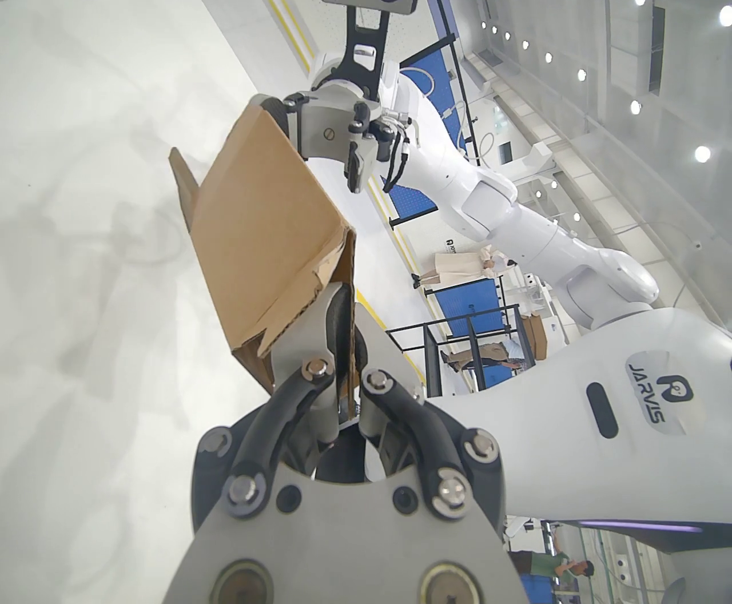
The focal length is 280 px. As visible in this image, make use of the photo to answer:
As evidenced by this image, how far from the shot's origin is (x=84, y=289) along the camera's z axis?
214 mm

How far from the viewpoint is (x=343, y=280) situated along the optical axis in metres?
0.124

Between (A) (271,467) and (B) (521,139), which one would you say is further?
(B) (521,139)

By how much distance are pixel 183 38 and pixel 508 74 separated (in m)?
6.954

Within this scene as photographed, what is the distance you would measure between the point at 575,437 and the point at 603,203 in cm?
541.4

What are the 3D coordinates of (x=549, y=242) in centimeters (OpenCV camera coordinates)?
(34.6, -11.1, 46.3)

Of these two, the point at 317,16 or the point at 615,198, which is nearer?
the point at 317,16

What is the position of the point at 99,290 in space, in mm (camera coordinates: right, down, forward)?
(-213, -14, 223)

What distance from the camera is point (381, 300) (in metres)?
2.578

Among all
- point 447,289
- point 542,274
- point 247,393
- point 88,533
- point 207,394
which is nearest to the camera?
point 88,533

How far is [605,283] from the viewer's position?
443 millimetres

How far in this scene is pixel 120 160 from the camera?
25.8cm

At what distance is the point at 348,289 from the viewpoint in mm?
122

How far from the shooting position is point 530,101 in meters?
4.816

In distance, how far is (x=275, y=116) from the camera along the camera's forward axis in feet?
0.619

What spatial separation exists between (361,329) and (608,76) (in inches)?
222.58

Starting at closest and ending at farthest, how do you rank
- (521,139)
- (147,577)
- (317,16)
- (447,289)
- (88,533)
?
(88,533) → (147,577) → (317,16) → (447,289) → (521,139)

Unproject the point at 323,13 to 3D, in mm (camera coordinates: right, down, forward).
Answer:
(-210, -2311, 2008)

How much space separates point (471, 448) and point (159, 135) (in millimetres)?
414

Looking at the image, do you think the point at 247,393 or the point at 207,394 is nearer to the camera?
the point at 207,394

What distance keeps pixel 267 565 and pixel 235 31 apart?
230.0 centimetres

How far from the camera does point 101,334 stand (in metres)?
0.218

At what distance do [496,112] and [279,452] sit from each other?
6.670m
